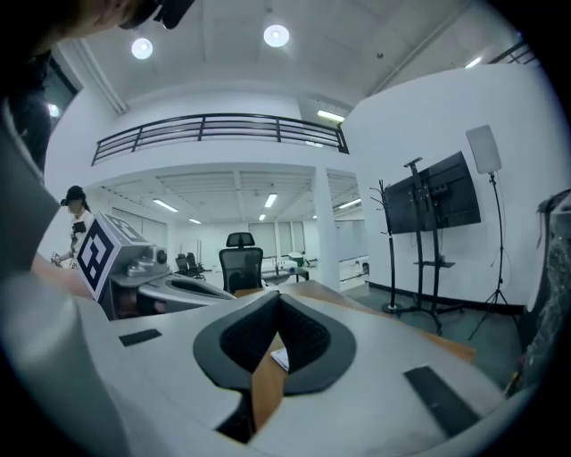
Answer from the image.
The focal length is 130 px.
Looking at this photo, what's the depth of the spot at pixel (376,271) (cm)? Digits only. 206.9
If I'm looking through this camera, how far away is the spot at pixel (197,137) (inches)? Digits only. 76.6
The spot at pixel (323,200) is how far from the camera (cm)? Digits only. 224.2
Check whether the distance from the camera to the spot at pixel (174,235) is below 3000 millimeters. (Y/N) N
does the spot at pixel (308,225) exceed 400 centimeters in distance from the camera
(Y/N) Y
